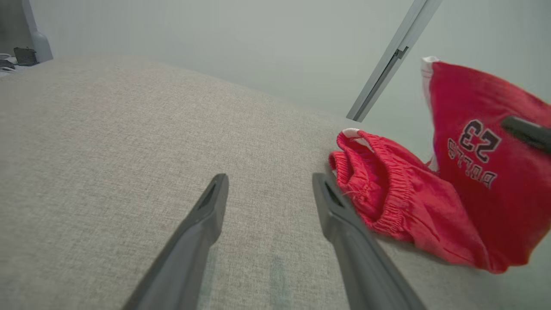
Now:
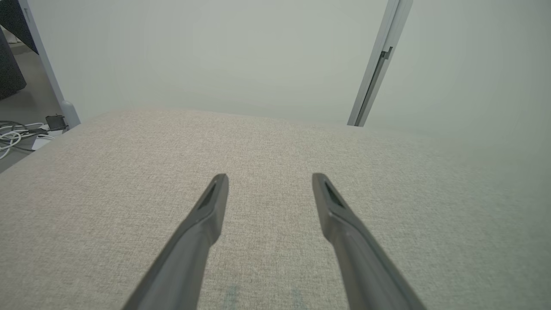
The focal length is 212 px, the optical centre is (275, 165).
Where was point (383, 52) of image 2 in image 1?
[398, 51]
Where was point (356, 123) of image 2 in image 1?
[356, 116]
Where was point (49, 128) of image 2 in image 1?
[16, 62]
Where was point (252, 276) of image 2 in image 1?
[241, 279]
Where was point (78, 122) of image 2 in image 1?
[50, 58]
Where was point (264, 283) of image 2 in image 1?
[255, 289]
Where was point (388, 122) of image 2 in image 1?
[385, 124]
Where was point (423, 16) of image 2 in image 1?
[446, 22]
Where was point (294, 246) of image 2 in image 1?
[292, 248]
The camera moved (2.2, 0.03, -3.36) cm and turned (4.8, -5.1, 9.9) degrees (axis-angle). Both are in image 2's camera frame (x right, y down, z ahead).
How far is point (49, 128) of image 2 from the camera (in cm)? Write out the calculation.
Same point in image 1: (16, 62)
Lens distortion: too large to triangulate
Depth by eye: about 85.9 cm
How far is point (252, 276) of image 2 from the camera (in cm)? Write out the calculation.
Same point in image 1: (241, 279)
Lens distortion: small
With the camera's turn undone = (241, 279) rotated by (-4.8, 5.1, -9.9) degrees = (281, 305)
Parallax in x = 281 - 252 = 29 px
Pixels from centre = 281 - 275 = 6 px
Depth = (focal length * move right - pixels from centre * move ahead) / parallax = (212 * 2.2 - 6 * (-3.36)) / 29 = (466.4 - (-20.16)) / 29 = 486.56 / 29 = 16.8 cm
